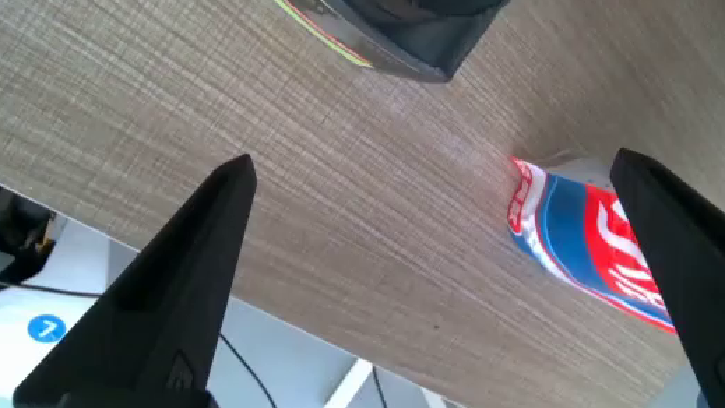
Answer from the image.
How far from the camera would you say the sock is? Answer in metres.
No sock in this image.
How much distance separates the camera from the red-and-blue packet? Answer in metres.
0.181 m.
